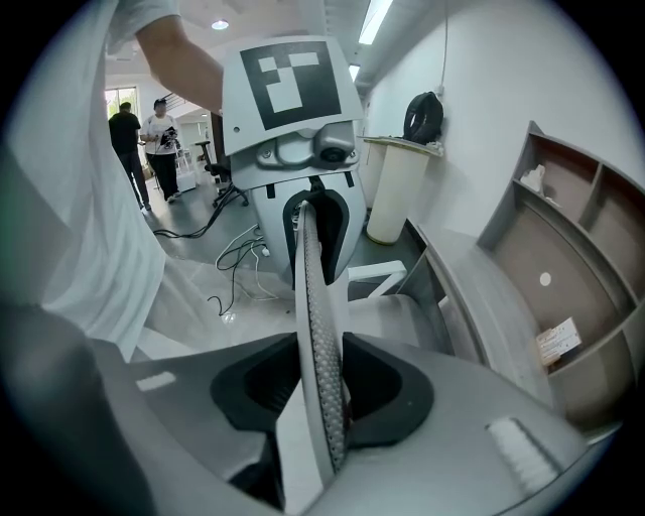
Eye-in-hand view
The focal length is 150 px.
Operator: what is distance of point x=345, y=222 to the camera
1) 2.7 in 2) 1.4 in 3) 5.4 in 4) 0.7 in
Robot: 3
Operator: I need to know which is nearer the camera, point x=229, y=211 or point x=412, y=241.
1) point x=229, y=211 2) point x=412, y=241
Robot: 2
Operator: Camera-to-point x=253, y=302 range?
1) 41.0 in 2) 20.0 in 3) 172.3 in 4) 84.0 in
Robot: 1
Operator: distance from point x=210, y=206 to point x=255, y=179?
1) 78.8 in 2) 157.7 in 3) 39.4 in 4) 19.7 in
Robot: 1
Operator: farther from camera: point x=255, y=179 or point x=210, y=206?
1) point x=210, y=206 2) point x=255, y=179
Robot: 1
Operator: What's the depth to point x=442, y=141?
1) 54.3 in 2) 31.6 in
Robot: 2
